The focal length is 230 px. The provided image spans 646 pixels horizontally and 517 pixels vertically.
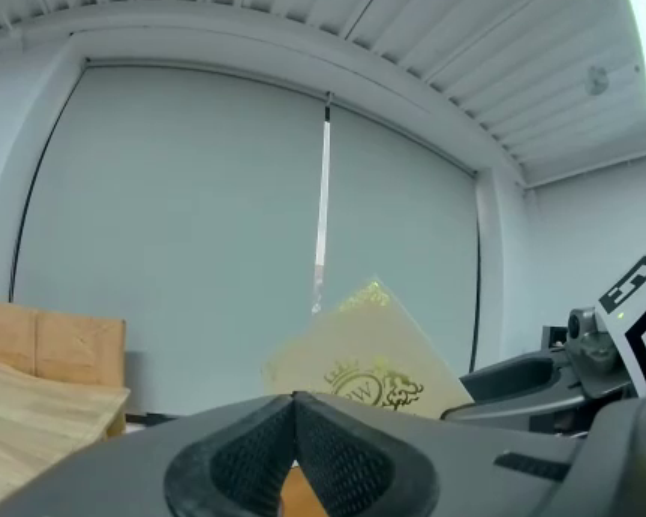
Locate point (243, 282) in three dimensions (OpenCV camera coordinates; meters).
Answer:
(-0.398, 0.117, 1.083)

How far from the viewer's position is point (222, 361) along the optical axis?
0.976m

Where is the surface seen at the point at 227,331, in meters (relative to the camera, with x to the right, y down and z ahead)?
(-0.470, 0.361, 1.010)

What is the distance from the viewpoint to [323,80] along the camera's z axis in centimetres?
141.9

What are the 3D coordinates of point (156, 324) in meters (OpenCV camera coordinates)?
(-0.782, 0.302, 0.864)

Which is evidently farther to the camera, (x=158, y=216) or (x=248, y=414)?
(x=158, y=216)

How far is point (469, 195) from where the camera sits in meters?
2.196

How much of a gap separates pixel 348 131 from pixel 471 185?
157.2 centimetres

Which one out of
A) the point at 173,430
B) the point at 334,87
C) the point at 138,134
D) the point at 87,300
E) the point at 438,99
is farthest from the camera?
the point at 438,99

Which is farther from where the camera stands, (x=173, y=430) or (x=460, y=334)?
(x=460, y=334)

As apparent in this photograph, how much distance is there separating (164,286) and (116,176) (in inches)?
25.64

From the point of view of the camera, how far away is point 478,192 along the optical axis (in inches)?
88.80

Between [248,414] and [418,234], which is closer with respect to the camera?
[248,414]

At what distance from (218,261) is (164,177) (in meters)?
0.532

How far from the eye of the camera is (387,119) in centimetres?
175.5

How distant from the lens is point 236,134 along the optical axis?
3.861 ft

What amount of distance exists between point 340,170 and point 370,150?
356 mm

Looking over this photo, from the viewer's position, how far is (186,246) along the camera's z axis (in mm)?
981

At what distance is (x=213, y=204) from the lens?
1.070 meters

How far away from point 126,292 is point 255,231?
0.718m

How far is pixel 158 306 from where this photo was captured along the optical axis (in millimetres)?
880

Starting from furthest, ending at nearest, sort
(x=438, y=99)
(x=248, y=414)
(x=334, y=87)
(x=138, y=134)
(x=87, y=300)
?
(x=438, y=99)
(x=334, y=87)
(x=138, y=134)
(x=87, y=300)
(x=248, y=414)

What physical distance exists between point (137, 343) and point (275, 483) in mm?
1170
